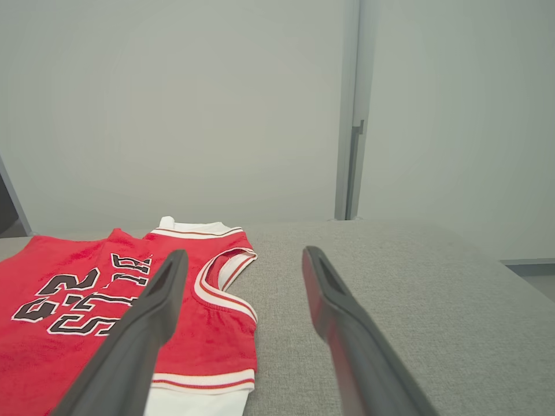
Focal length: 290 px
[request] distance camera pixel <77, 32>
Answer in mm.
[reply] 625
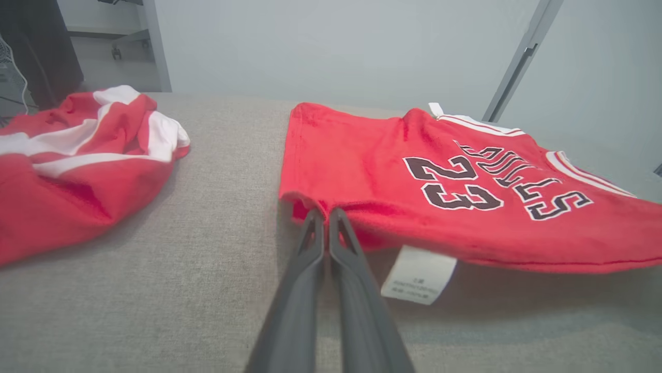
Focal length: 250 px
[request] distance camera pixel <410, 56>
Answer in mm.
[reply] 692
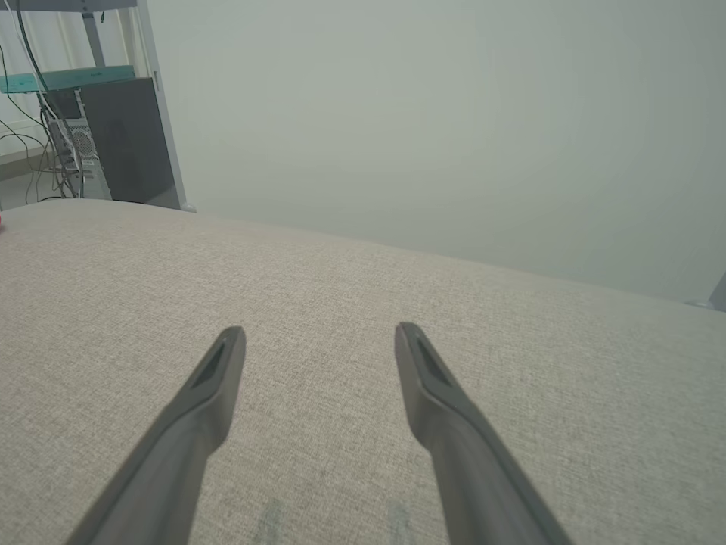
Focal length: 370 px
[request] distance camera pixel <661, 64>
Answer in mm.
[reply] 482
